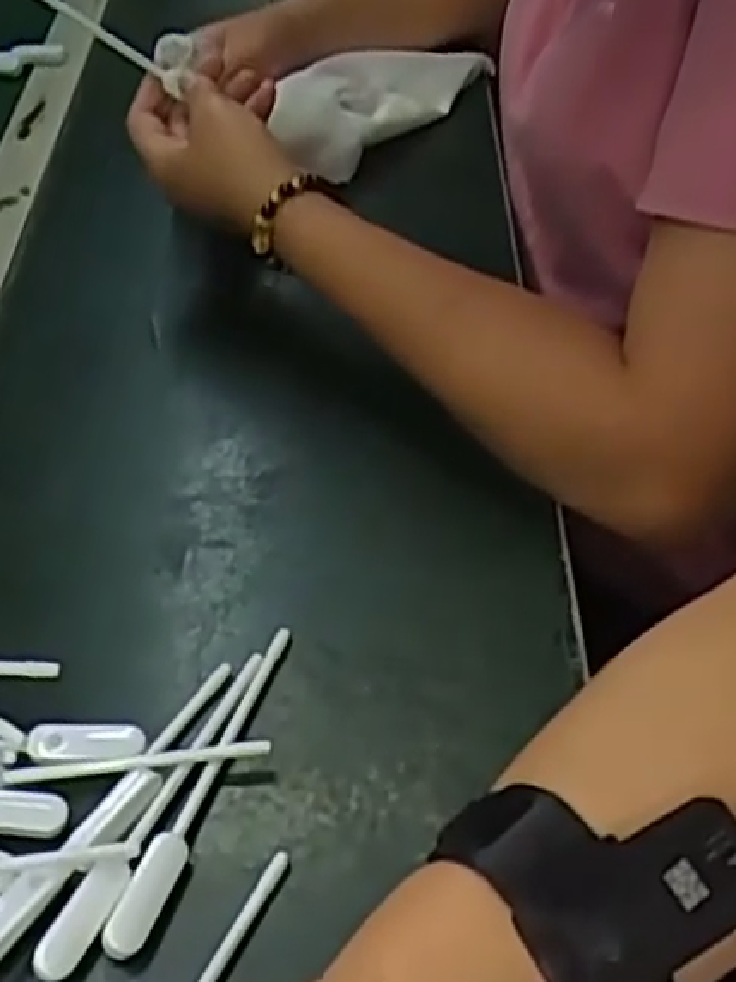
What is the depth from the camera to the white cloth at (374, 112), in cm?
75.3
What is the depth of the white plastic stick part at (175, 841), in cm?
43.0
